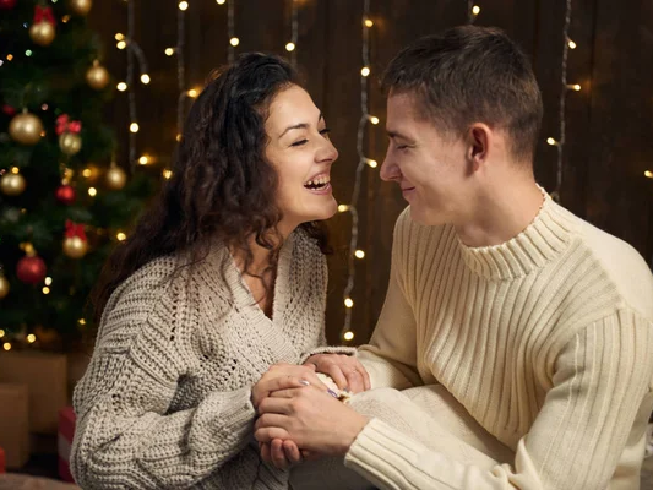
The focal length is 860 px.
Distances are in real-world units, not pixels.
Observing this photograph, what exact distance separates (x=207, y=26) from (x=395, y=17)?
70 cm

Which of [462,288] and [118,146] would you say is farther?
[118,146]

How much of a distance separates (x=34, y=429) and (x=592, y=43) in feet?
7.93

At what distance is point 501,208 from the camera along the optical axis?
5.00 feet

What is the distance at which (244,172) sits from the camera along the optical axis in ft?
5.66

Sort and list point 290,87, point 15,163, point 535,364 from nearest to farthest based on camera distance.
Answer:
point 535,364 < point 290,87 < point 15,163

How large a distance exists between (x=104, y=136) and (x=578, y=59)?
5.36 feet

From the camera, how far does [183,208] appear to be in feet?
5.76

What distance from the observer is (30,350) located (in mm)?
3176

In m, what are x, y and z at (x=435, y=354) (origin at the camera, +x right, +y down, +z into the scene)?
(0.22, 0.22, 1.71)

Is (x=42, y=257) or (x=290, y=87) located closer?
(x=290, y=87)

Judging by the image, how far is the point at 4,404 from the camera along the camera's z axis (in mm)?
2986

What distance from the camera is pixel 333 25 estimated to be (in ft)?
10.2

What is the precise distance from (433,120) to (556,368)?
47 cm

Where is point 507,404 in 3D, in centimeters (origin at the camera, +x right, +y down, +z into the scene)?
(33, 29, 159)

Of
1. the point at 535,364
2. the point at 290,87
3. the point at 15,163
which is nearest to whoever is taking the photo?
the point at 535,364

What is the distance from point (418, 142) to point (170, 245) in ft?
1.82

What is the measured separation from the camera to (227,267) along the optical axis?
5.75ft

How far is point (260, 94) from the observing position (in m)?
1.75

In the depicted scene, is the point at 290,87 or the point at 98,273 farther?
the point at 98,273

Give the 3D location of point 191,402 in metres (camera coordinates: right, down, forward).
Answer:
(-0.27, 0.31, 1.71)

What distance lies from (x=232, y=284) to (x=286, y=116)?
359 mm

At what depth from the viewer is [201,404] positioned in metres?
1.62
